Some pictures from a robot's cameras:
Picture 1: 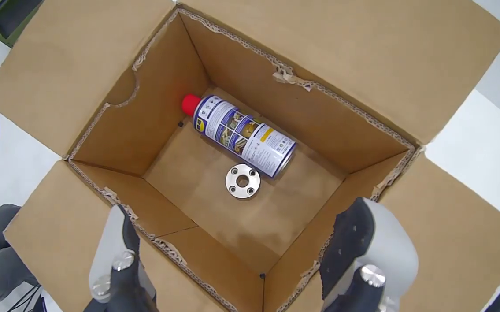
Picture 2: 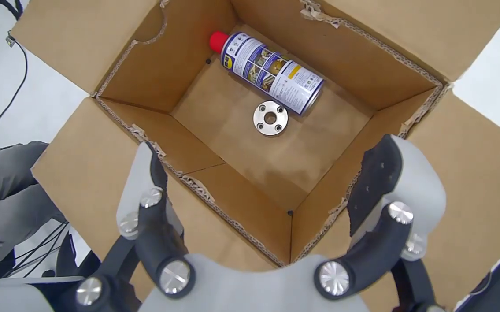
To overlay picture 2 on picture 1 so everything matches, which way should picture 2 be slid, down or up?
down

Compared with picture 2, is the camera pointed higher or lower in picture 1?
higher

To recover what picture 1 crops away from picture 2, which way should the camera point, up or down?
down

